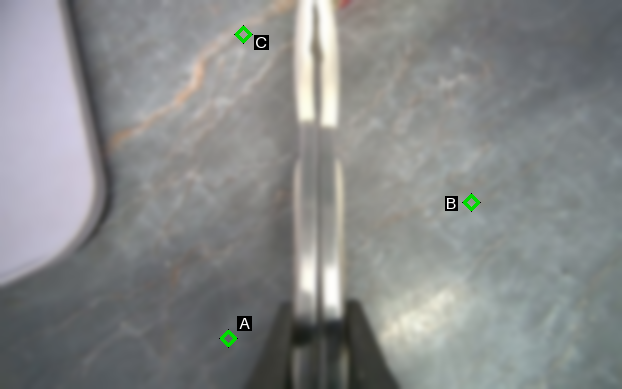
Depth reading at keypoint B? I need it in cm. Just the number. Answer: 12.6
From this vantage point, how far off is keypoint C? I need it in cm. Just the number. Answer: 15.2
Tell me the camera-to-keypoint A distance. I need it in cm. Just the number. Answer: 11.1
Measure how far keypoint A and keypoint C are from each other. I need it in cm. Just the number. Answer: 17.7
